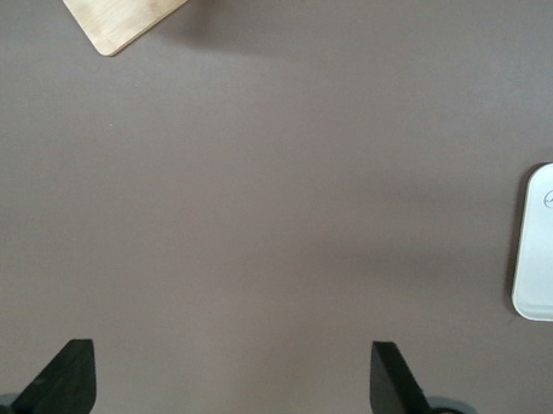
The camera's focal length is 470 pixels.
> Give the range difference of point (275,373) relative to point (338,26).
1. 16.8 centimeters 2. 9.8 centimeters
2. 9.8 centimeters
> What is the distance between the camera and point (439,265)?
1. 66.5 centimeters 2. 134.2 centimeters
1. 66.5 centimeters
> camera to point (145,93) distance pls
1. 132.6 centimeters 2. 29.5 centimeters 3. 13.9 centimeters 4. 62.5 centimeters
4. 62.5 centimeters
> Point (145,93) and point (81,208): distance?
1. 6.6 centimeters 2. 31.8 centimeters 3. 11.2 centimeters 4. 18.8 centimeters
4. 18.8 centimeters
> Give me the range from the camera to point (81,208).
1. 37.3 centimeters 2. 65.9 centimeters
2. 65.9 centimeters
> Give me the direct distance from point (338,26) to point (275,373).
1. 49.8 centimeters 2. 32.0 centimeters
1. 49.8 centimeters
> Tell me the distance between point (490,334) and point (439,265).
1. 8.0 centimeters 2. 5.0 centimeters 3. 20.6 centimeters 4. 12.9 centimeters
4. 12.9 centimeters
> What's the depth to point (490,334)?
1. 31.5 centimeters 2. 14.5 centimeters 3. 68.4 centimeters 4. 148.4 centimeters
3. 68.4 centimeters
